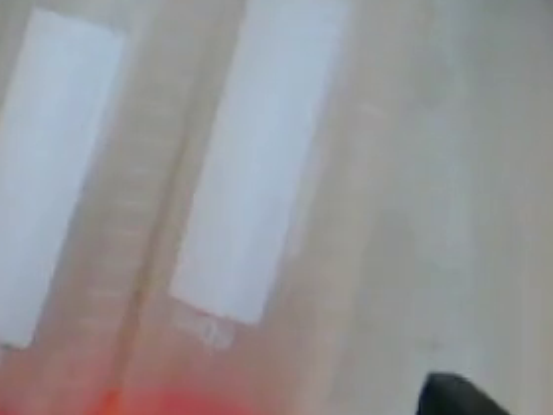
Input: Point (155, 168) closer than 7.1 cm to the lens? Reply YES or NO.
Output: NO.
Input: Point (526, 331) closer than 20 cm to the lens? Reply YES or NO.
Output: YES.
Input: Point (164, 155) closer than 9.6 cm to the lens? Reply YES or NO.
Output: NO.
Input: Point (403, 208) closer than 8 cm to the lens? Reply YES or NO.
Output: NO.
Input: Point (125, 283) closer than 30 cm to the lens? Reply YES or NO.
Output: YES.
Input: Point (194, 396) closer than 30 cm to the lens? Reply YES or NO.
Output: YES.
